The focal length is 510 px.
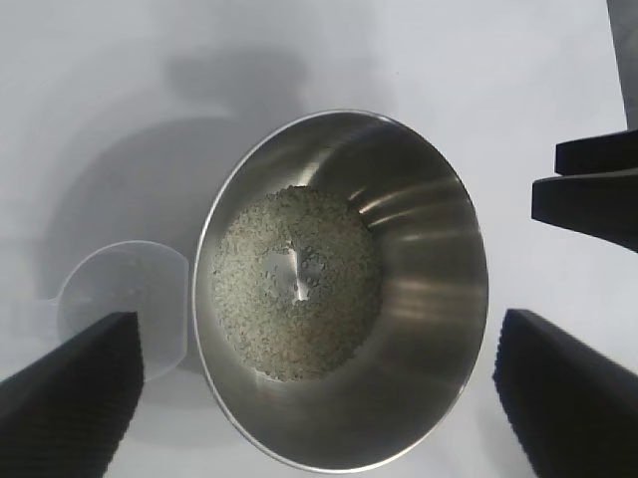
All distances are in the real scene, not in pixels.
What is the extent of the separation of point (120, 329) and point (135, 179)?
19.2cm

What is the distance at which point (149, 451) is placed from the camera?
0.28 metres

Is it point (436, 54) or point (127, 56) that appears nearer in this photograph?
point (127, 56)

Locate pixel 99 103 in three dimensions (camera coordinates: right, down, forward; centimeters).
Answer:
(-12.0, -6.5, 27.7)

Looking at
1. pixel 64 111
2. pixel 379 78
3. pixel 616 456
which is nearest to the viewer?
pixel 616 456

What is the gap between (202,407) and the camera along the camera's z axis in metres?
0.30

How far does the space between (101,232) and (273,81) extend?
13.5 centimetres

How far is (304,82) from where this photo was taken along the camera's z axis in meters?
0.33

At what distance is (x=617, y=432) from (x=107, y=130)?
269mm

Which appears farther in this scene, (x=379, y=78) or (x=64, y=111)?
(x=379, y=78)

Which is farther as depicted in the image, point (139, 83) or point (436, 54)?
point (436, 54)

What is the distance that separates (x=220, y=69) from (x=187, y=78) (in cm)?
2.1

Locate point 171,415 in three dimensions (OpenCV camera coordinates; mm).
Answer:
(-85, 106, 289)

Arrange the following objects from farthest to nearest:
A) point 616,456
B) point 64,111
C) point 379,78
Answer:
point 379,78 > point 64,111 > point 616,456

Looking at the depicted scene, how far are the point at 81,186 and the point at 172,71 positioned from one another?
0.268ft

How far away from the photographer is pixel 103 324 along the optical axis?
4.39 inches

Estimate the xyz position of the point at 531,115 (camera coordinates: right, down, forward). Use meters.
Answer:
(0.167, -0.090, 0.422)

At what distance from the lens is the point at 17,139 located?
26.0 cm

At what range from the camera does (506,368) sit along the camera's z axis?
0.392ft

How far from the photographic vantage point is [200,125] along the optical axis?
30.1 centimetres

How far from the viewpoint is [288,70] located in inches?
12.81

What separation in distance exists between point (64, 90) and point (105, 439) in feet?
0.72

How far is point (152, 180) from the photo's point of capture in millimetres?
290
